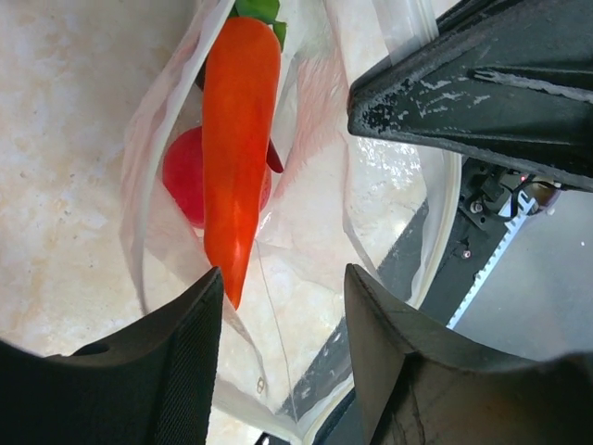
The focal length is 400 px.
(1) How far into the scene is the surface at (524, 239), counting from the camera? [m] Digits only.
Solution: 0.486
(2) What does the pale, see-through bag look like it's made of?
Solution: Thin plastic
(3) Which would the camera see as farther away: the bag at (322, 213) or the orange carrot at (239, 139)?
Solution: bag
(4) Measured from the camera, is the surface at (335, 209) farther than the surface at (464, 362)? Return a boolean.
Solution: true
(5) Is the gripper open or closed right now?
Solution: Open
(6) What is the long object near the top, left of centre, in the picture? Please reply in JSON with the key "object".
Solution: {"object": "orange carrot"}
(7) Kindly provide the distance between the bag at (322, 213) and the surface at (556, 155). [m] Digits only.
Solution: 0.270
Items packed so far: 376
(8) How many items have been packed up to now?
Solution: So far, 376 items have been packed.
